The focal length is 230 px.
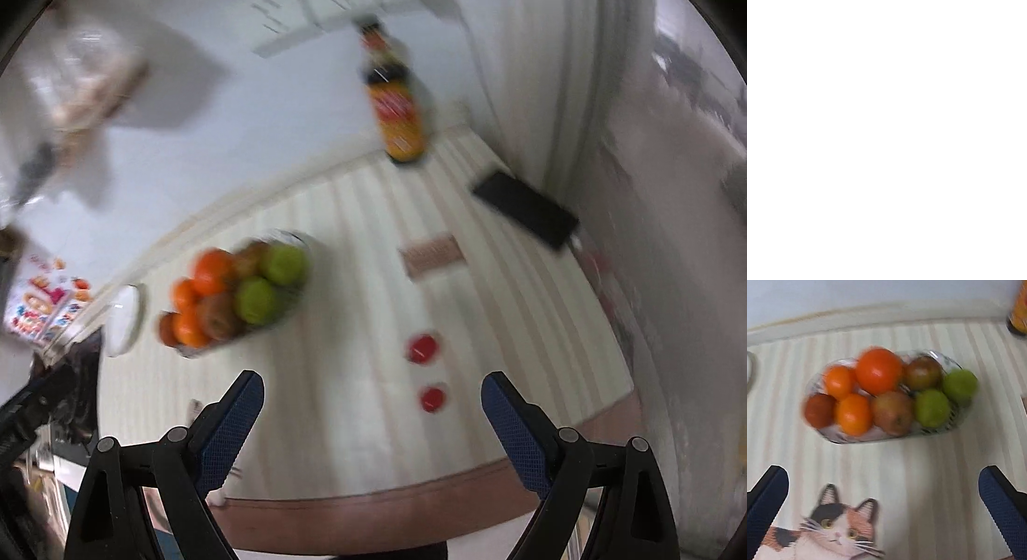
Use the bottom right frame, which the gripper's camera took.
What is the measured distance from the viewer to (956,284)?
1.304 feet

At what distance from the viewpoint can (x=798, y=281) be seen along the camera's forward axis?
14.11 inches

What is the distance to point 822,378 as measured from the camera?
0.399 m

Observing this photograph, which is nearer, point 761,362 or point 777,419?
point 777,419

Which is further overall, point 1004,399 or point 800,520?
point 1004,399

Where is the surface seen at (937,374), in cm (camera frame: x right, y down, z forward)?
(7.9, -7.0, 35.3)

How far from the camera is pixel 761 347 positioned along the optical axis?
47.5cm

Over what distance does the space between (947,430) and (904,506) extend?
0.139 meters

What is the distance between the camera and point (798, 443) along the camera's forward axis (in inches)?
14.87

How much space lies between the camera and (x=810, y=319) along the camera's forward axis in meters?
0.441

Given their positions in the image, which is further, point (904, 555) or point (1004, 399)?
point (1004, 399)

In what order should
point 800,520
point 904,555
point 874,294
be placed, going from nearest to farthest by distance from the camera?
1. point 904,555
2. point 800,520
3. point 874,294

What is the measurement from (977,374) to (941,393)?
127 millimetres

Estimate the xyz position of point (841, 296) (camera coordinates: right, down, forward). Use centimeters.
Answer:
(-8.9, -24.4, 40.9)

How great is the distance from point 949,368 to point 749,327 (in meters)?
0.450

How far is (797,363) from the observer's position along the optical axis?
44.8 centimetres

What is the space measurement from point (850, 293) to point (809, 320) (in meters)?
0.106

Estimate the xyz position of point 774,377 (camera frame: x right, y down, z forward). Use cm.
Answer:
(-23.3, -8.4, 43.7)

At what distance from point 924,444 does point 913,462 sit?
35 mm

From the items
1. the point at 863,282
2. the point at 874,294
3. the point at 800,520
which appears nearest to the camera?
the point at 800,520

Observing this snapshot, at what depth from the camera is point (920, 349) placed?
444 mm

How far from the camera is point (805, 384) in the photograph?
425 millimetres

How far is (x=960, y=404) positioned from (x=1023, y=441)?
0.442 ft
